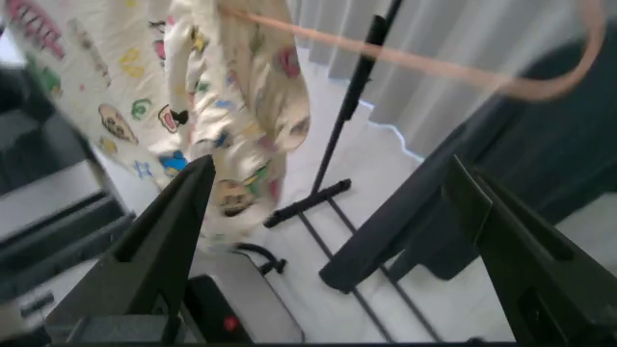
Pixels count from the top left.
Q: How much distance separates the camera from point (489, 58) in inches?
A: 42.2 in
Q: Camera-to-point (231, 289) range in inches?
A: 28.9 in
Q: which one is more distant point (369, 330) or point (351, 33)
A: point (351, 33)
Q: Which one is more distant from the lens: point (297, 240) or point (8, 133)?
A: point (297, 240)
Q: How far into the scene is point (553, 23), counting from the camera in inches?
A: 34.6 in
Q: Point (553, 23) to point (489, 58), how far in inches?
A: 8.3 in
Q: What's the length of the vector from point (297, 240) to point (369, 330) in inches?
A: 14.8 in
